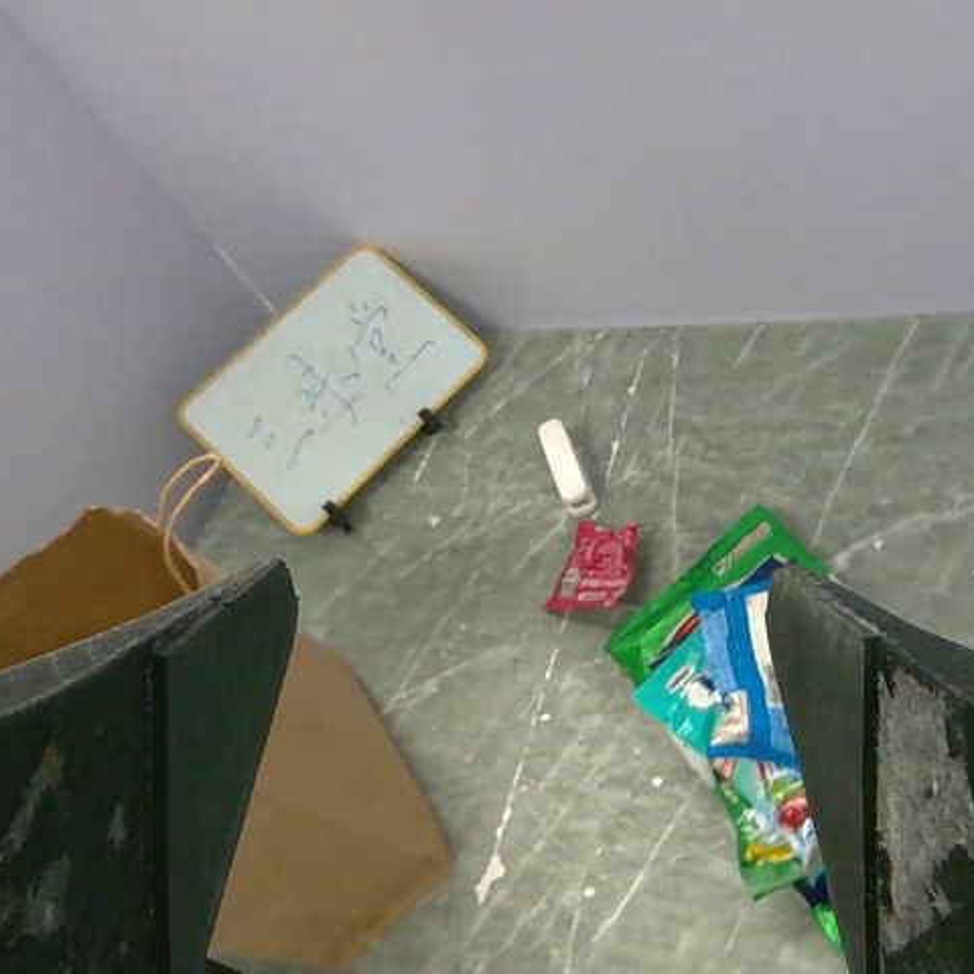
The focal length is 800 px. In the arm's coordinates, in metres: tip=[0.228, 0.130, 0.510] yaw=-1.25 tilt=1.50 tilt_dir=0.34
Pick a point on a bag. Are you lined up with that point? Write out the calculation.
Bag: pixel (739, 690)
Spot straight below the gripper: (814, 912)
Offset right in the picture ≈ -0.015 m
Offset up in the picture ≈ 0.111 m
Picture right, in the arm's axes = (cos(yaw), sin(yaw)) = (cos(-1.25), sin(-1.25)) = (0.315, -0.949)
Picture up, in the arm's axes = (-sin(yaw), cos(yaw)) = (0.949, 0.315)
Move = offset right * picture right + offset up * picture up = -0.015 * (0.315, -0.949) + 0.111 * (0.949, 0.315) = (0.101, 0.049) m
Target = tip + move = (0.228, 0.130) + (0.101, 0.049) = (0.329, 0.179) m
Distance to move = sqrt(0.101^2 + 0.049^2) = 0.112 m
Lined up (within 0.02 m)? 0.112 >= 0.02, so no
